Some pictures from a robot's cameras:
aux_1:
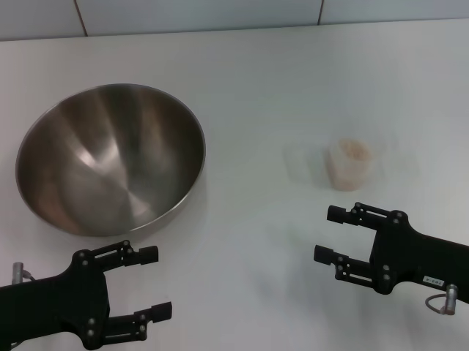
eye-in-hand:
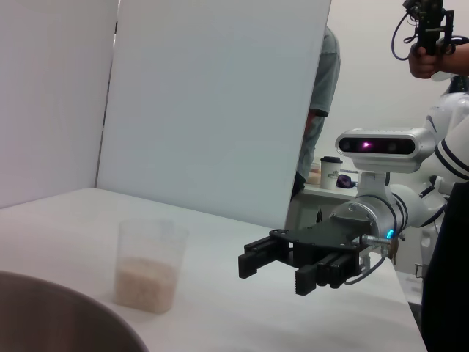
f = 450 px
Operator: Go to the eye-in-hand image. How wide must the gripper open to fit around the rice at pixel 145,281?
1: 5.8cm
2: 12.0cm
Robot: 1
